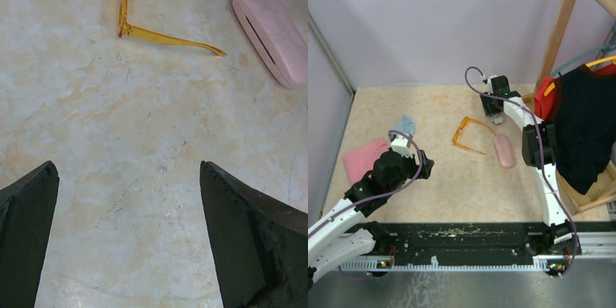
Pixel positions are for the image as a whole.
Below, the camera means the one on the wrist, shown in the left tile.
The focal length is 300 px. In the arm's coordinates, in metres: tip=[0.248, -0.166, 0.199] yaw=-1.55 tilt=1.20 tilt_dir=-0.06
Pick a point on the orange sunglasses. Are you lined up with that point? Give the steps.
Orange sunglasses: pixel (170, 39)
Spot straight below the gripper: (94, 202)
Gap right in the picture ≈ 0.079 m
Gap up in the picture ≈ 0.188 m
Picture right, in the arm's axes = (cos(yaw), sin(yaw)) = (cos(-1.55), sin(-1.55)) = (0.021, -1.000)
Picture up, in the arm's axes = (-sin(yaw), cos(yaw)) = (1.000, 0.021)
Move = gap right * picture right + gap up * picture up = 0.079 * (0.021, -1.000) + 0.188 * (1.000, 0.021) = (0.190, -0.075) m
Goal = tip + move = (0.248, -0.166) + (0.190, -0.075) = (0.438, -0.241) m
Length of the move = sqrt(0.190^2 + (-0.075)^2) = 0.204 m
Lined up (within 0.02 m)? 0.204 >= 0.02, so no
